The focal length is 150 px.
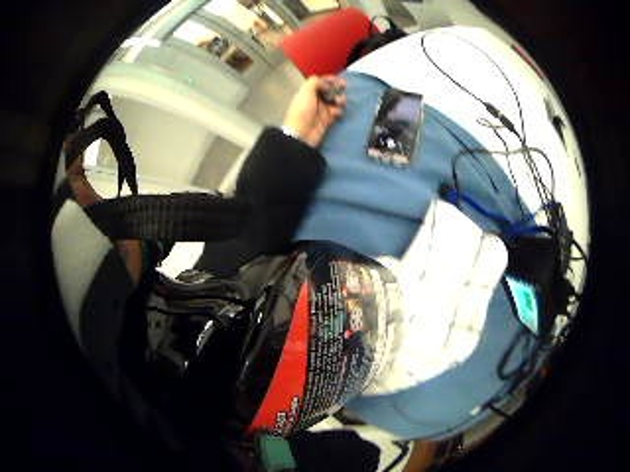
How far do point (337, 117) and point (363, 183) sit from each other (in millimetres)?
154

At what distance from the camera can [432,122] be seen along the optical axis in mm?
159

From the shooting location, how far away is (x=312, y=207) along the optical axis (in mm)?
244

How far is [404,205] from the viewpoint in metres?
0.172

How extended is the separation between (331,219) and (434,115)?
24.2 cm

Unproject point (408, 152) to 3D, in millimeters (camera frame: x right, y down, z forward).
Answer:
(122, -104, 172)

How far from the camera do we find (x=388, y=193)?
0.183 m

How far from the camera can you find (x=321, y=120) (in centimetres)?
23.0

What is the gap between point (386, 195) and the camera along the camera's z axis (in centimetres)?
18.4

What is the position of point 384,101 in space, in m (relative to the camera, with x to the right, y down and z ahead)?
(0.113, -0.220, 0.193)

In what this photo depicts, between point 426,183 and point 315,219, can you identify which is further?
point 315,219

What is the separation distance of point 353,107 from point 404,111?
0.099 metres

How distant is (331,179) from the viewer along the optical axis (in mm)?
229

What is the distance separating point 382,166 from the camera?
19.5 centimetres

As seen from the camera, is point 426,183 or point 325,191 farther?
point 325,191

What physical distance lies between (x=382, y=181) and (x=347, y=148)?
0.087 m

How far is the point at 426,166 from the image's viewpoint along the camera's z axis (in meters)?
0.165

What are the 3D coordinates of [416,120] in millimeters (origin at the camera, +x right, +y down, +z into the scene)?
(145, -160, 165)

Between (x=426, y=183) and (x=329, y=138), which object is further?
(x=329, y=138)

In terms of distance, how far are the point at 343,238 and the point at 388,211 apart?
7.3 cm

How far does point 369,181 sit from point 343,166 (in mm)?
50
